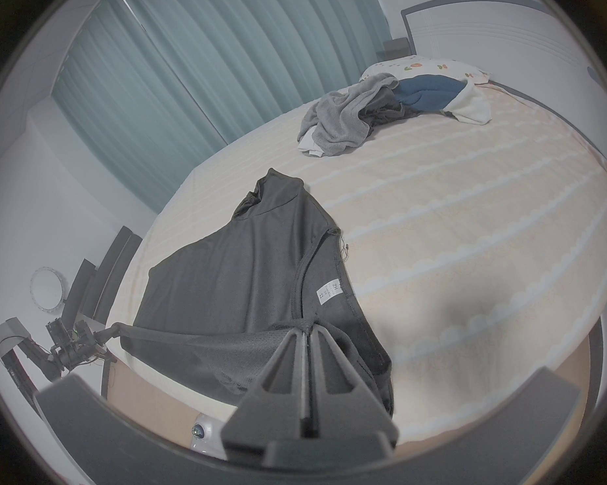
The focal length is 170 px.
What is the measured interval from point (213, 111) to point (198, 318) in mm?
1662

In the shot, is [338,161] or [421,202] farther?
[338,161]

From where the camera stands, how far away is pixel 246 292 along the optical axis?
0.786ft

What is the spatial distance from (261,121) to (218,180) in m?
0.99

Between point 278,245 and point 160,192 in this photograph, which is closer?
point 278,245

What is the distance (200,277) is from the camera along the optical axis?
1.019ft

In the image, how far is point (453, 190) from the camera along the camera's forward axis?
0.19 metres

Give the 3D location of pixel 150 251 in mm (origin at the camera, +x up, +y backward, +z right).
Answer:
(-40, -602, -685)

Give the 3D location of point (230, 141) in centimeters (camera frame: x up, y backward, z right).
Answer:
(93.6, -136.9, -67.9)

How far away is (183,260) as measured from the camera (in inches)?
15.05

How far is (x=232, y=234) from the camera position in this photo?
0.34 m

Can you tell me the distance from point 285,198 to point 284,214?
4.2 cm

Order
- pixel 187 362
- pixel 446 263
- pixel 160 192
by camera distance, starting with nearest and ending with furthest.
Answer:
pixel 446 263
pixel 187 362
pixel 160 192

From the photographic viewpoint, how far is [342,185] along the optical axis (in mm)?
293

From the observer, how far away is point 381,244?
0.659 ft

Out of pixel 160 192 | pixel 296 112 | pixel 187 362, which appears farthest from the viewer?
pixel 160 192

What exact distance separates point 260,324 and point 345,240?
0.15 meters

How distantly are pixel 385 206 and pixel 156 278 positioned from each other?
2.004 feet

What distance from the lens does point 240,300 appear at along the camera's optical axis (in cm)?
23.6

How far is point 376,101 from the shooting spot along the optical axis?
0.30 metres

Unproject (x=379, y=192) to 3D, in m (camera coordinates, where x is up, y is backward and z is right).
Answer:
(0.078, -0.248, 0.120)

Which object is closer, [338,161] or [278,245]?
[278,245]

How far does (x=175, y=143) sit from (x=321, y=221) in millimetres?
1946
